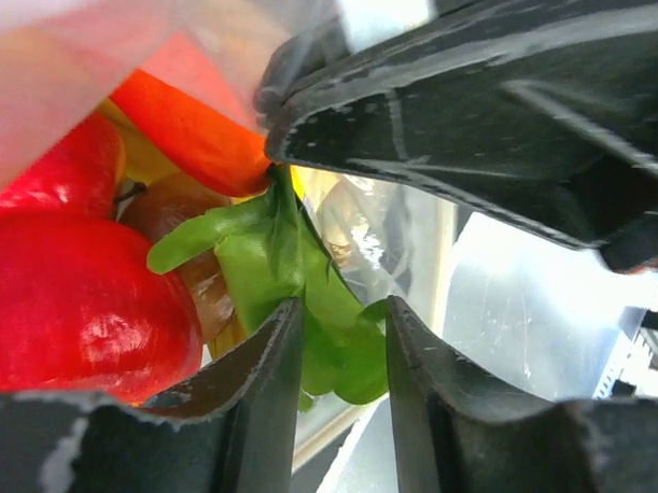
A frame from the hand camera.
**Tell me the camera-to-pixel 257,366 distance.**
0.090m.

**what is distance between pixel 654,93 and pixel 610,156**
0.019m.

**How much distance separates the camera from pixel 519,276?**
0.467m.

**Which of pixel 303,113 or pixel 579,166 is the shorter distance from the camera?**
Pixel 303,113.

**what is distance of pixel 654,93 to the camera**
0.079m.

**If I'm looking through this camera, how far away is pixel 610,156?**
0.097m.

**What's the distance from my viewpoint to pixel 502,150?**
0.083m.

